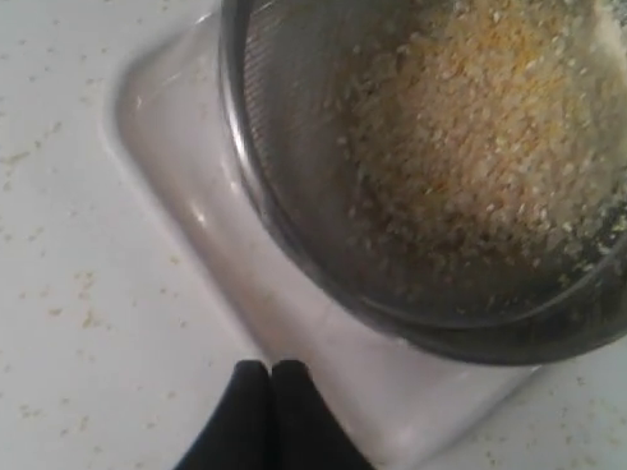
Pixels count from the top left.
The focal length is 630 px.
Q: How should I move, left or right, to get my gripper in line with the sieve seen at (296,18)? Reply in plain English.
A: With respect to the fingers, the sieve seen at (296,18) is located on the right.
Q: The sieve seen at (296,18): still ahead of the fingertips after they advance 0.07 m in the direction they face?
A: yes
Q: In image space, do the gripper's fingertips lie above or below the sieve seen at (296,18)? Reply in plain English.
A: In the camera image, the gripper's fingertips are below the sieve seen at (296,18).
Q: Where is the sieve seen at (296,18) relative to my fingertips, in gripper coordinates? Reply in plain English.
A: Measured from the fingertips in the end effector's frame, the sieve seen at (296,18) lies 0.013 m right, 0.066 m up and 0.163 m forward.
